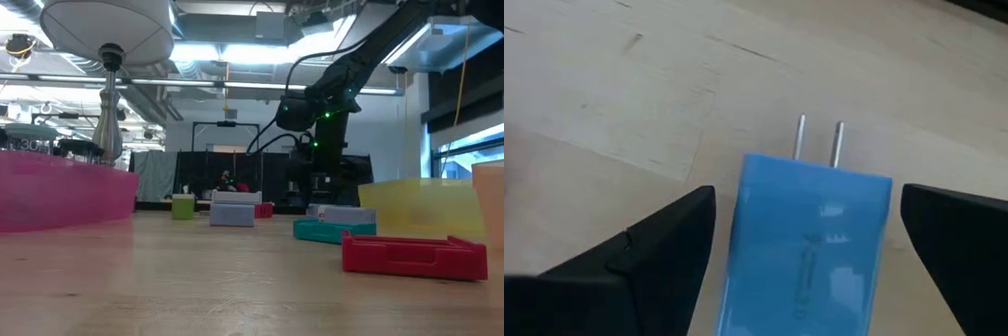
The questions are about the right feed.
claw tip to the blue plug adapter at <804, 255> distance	0.6 in
